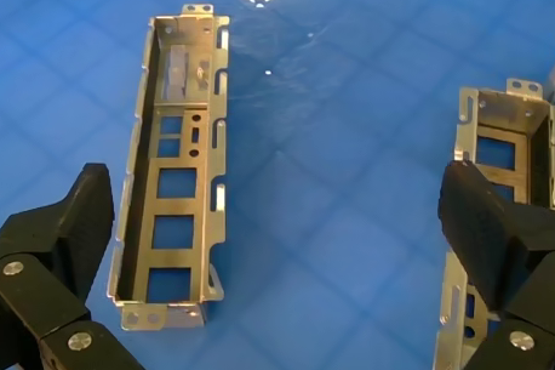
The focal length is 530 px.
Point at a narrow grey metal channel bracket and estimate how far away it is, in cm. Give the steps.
Pixel: (162, 279)
Endpoints: (127, 165), (224, 169)
Span in pixels = √((224 - 127)² + (169 - 165)²) = 97 px
True span ≈ 3.6 cm
Distance = focal length × true span / span in pixels = 530 × 3.6 / 97 = 19.7 cm
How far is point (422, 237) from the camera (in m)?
0.192
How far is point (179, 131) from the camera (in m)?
0.213
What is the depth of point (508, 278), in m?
0.121
